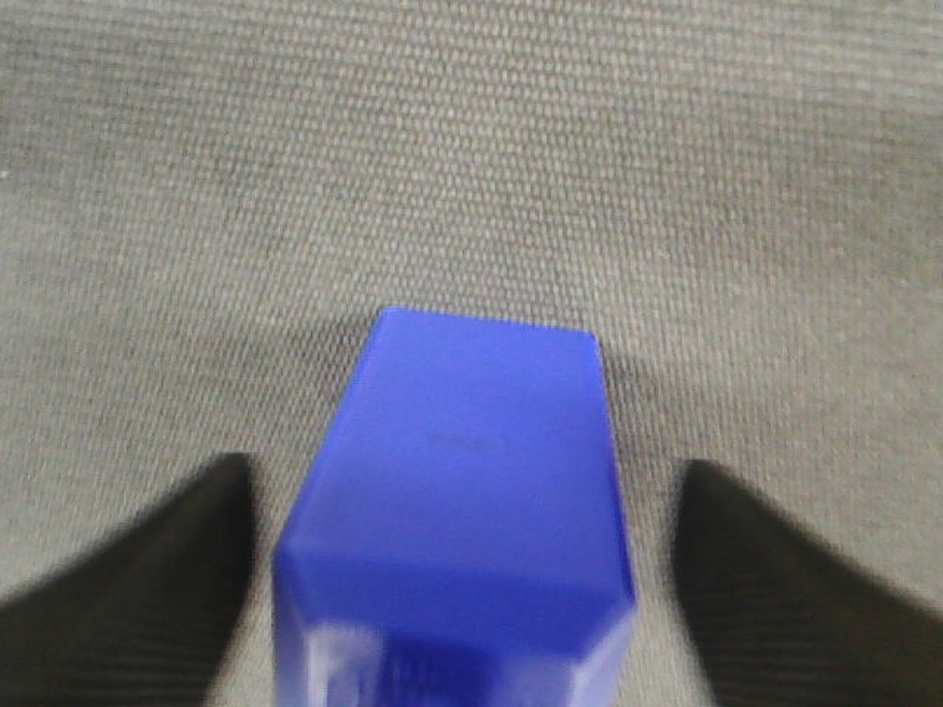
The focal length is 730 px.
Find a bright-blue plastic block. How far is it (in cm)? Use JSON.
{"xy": [453, 573], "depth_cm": 8.8}
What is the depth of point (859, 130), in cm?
12.9
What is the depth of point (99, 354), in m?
0.169
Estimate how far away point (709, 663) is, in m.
0.101
